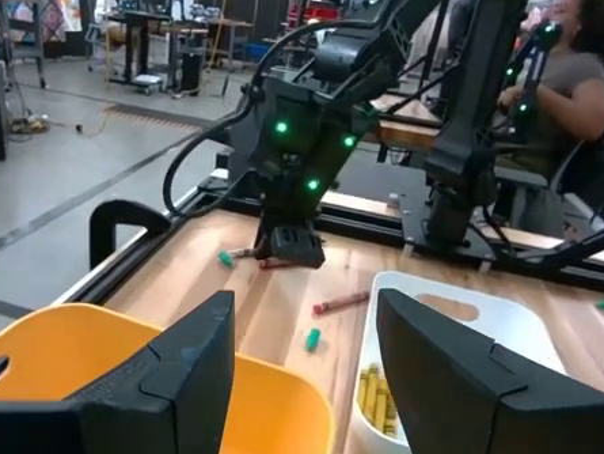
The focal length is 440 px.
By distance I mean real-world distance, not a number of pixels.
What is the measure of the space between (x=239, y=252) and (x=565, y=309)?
1.368 ft

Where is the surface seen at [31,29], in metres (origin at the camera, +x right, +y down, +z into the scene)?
(-3.061, -2.241, 4.774)

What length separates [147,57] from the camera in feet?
18.112

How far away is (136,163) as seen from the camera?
331.2 centimetres

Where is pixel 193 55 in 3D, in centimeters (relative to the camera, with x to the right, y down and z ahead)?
(-136.4, -214.8, 544.8)

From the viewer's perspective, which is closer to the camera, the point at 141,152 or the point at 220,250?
the point at 220,250

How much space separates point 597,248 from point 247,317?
49.0cm

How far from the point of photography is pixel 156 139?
3.974 metres

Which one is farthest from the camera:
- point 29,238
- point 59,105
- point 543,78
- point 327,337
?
point 59,105

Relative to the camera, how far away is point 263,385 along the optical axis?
0.271m

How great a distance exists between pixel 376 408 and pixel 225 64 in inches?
231.93

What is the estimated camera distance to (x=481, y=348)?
0.248 ft

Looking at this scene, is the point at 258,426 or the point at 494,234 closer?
the point at 258,426

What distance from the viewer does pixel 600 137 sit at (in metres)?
1.857

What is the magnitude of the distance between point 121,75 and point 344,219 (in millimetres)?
5911

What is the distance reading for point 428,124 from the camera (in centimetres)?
160.0

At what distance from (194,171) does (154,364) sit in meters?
3.390

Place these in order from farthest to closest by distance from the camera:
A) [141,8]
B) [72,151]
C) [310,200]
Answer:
[141,8] → [72,151] → [310,200]

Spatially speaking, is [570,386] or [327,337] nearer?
[570,386]

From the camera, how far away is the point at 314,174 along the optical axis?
1.528ft

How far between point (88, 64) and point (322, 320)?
634.1cm

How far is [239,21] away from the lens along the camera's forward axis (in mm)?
5291

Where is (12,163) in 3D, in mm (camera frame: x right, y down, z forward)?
(-2034, -446, 2944)
